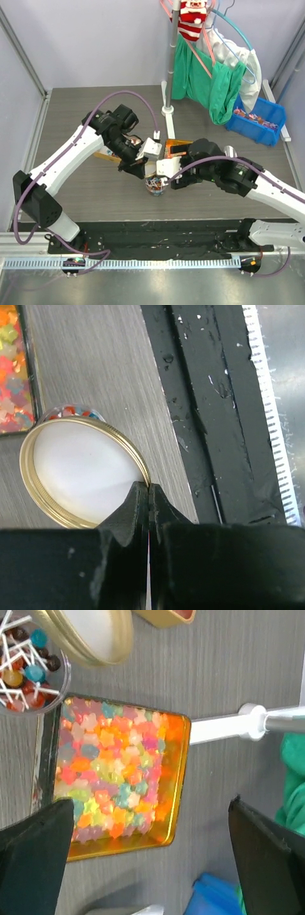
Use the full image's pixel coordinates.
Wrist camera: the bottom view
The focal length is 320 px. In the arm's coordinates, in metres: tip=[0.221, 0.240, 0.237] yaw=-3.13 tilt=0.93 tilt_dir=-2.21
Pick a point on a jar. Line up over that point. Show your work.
Jar: at (16, 664)
Spot straight below the gripper: (13, 755)
Gap right in the picture ≈ -0.006 m
Gap up in the picture ≈ 0.083 m
Picture right, in the arm's axes = (cos(yaw), sin(yaw)) = (cos(-3.13), sin(-3.13)) = (-1.000, -0.012)
Picture up, in the arm's axes = (-sin(yaw), cos(yaw)) = (0.012, -1.000)
Move = gap right * picture right + gap up * picture up = -0.006 * (-1.000, -0.012) + 0.083 * (0.012, -1.000) = (0.007, -0.083) m
Goal = tip + move = (0.221, 0.240) + (0.007, -0.083) = (0.228, 0.157) m
Length of the move = sqrt(0.007^2 + (-0.083)^2) = 0.083 m
Lined up to begin with (within 0.02 m)? 0.083 >= 0.02, so no
